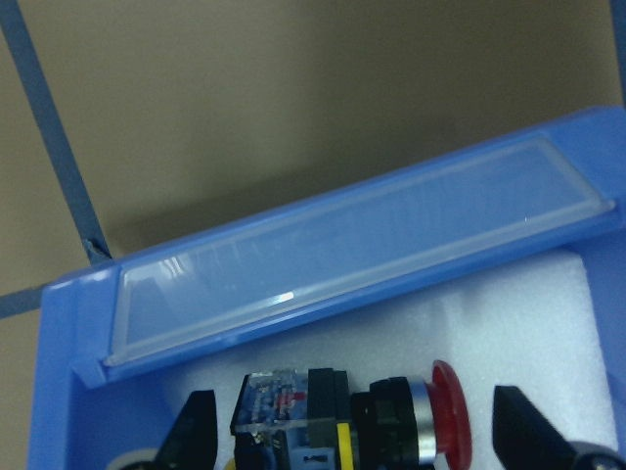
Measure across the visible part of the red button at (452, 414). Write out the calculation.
Actual size ≈ 1.1 cm
Endpoints: (433, 418), (467, 412)
Apparent size = √((467 - 433)² + (418 - 412)²) = 35 px
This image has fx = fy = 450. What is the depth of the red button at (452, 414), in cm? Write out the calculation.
Depth = focal length × actual size / apparent size = 450 × 1.1 / 35 = 14.1 cm
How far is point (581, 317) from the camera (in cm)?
17.8
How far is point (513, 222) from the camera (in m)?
0.13
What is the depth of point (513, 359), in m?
0.18
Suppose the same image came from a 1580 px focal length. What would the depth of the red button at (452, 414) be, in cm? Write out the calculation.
Depth = focal length × actual size / apparent size = 1580 × 1.1 / 35 = 49.7 cm
